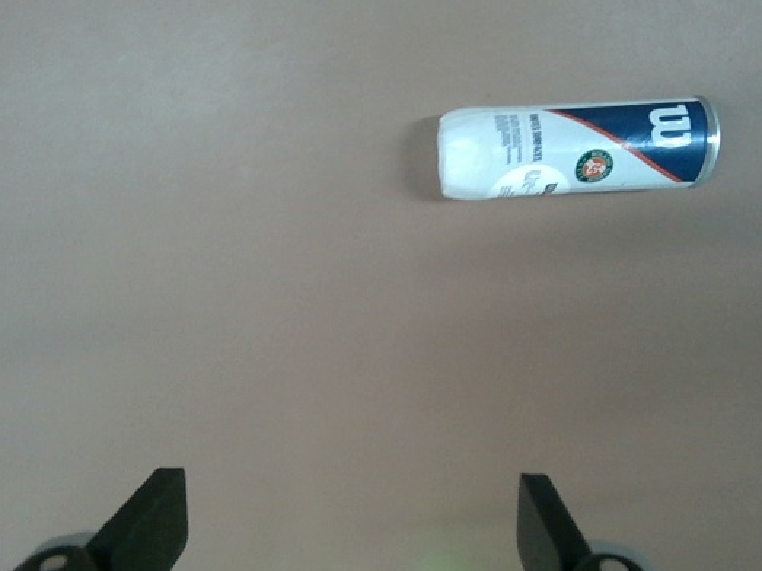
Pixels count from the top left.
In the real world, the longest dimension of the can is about 22.1 cm.
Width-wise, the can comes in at 6.8 cm.
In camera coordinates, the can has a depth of 43.9 cm.
